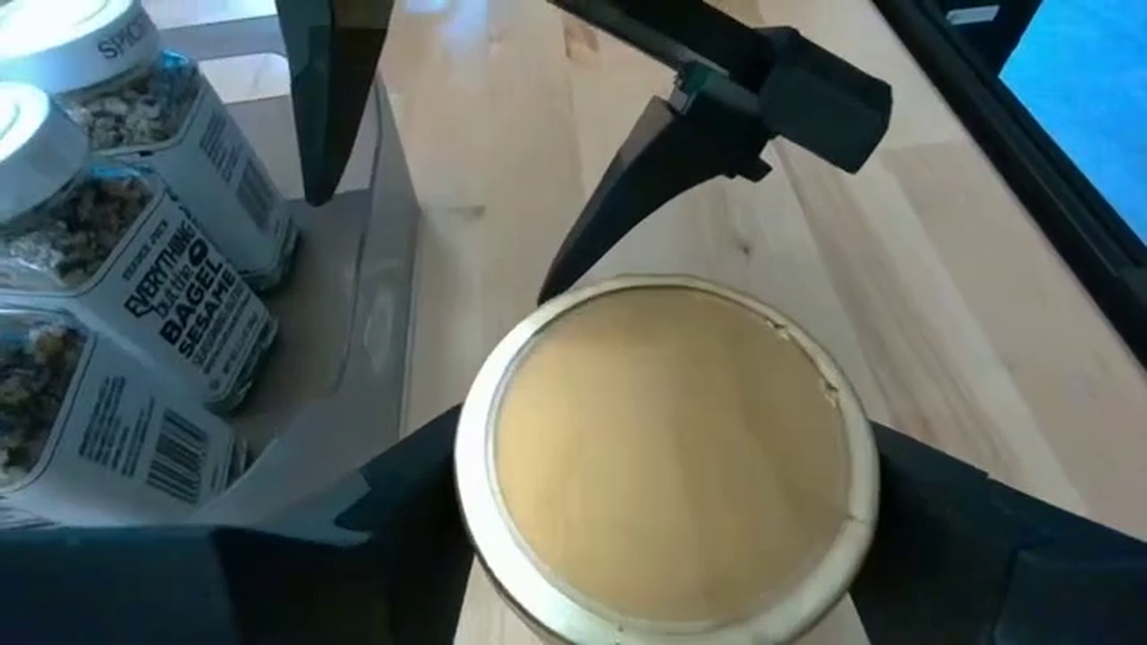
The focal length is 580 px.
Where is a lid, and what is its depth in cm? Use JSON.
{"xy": [667, 450], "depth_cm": 7.9}
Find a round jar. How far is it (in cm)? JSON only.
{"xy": [81, 51], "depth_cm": 16.1}
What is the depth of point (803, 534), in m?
0.072
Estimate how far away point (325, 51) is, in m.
0.144
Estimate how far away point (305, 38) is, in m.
0.142
